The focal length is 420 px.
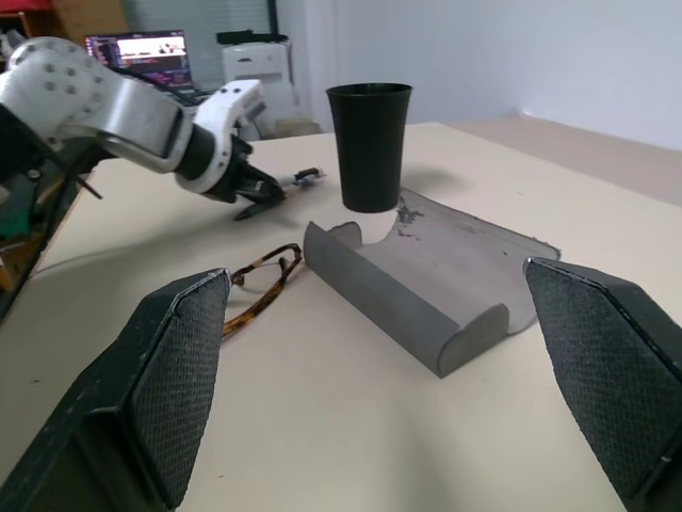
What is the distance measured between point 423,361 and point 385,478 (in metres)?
0.073

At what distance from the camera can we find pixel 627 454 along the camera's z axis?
0.222 feet

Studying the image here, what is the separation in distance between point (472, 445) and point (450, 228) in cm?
18.1

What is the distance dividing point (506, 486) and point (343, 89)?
375 mm

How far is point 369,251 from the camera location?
350 millimetres

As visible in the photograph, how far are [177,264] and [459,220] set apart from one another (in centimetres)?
23.0

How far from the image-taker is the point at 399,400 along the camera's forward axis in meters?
0.216

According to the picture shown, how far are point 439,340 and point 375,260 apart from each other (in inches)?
4.70

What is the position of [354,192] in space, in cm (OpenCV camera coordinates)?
(1.7, -6.0, 42.7)

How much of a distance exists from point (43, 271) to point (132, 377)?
0.367 m

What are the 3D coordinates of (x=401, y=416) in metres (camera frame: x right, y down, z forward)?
(0.031, 0.081, 0.207)

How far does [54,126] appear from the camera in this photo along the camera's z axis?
0.923 ft

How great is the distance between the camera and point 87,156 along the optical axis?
0.315 meters

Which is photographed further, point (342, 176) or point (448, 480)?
point (342, 176)

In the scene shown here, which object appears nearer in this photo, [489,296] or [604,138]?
[489,296]

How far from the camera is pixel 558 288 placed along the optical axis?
0.291 feet

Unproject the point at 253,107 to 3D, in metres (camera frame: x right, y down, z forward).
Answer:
(-0.080, -0.137, 0.399)

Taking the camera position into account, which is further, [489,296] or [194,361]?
[489,296]

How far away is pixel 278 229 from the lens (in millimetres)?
400

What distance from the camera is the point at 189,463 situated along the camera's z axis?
0.072 meters

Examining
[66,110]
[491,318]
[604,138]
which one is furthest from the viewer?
[604,138]

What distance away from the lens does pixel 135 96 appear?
309mm

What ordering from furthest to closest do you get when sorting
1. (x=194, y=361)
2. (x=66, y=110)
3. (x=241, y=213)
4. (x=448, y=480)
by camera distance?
(x=241, y=213)
(x=66, y=110)
(x=448, y=480)
(x=194, y=361)
